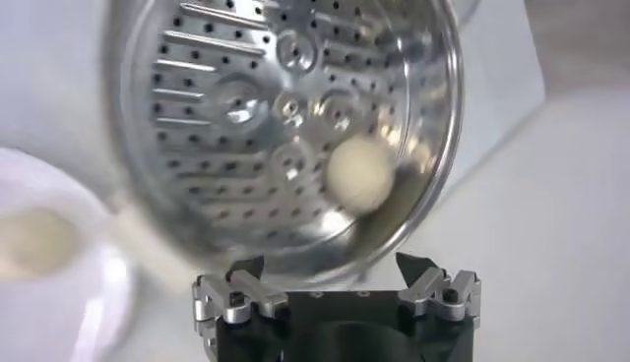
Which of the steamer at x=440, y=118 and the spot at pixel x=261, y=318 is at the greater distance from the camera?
It's the steamer at x=440, y=118.
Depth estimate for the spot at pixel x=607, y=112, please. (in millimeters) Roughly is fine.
The camera is 565 mm from the spot at pixel x=607, y=112.
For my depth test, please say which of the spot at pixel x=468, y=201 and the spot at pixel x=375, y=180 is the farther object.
Farther: the spot at pixel x=468, y=201
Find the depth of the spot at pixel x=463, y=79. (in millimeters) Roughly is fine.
It's 308 mm away.
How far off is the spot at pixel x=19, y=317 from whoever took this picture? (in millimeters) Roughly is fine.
It's about 372 mm away.
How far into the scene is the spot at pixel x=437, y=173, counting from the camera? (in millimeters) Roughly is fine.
Around 312 mm.
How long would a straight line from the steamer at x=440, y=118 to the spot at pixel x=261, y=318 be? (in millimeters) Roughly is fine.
roughly 265 mm
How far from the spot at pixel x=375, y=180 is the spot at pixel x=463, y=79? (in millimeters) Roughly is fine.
Straight line: 127 mm.
